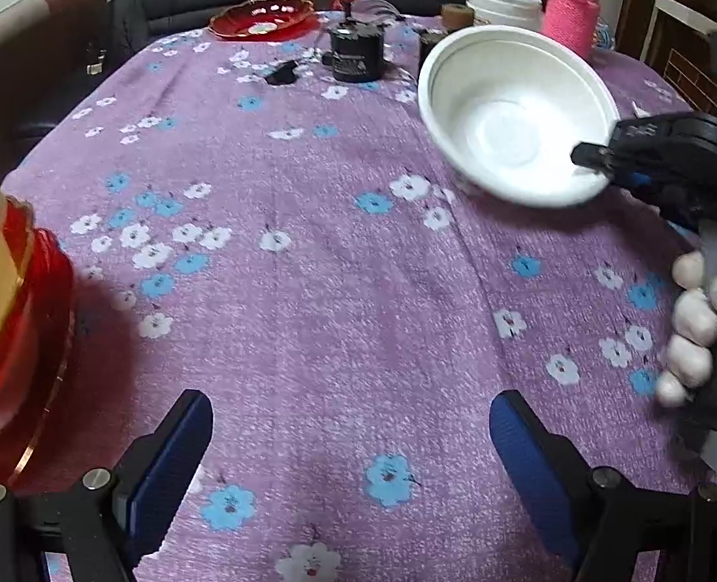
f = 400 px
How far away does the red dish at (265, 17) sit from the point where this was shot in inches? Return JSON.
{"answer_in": 21.1}
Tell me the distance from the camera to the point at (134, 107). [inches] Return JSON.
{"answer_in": 14.7}
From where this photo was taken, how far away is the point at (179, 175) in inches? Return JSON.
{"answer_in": 11.3}
